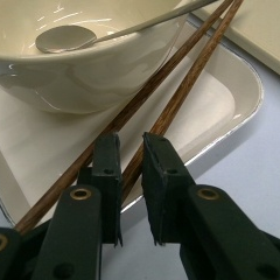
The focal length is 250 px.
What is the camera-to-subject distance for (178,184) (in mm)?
76

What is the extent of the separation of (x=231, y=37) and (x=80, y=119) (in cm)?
11.7

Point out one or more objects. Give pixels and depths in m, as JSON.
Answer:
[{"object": "cream bowl", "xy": [49, 64], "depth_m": 0.083}, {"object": "shallow white dish", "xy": [231, 98], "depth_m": 0.161}, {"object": "metal spoon", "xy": [68, 39], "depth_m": 0.155}]

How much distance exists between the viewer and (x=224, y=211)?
6.6 cm

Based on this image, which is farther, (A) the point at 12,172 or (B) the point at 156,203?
(A) the point at 12,172

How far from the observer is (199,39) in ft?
0.572

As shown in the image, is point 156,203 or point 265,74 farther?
point 265,74

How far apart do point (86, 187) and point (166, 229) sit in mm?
27

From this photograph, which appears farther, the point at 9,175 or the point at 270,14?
the point at 270,14

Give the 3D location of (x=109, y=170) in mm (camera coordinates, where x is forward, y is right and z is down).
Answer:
(79, -10, 10)

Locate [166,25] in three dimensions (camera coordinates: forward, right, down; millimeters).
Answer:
(92, 9, -41)

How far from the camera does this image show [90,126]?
14.7cm

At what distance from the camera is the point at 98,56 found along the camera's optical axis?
8.5cm

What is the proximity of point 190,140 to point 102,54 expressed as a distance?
3.08 inches

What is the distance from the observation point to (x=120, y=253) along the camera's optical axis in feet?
0.377

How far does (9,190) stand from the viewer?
0.124 meters

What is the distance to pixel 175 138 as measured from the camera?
0.145 m
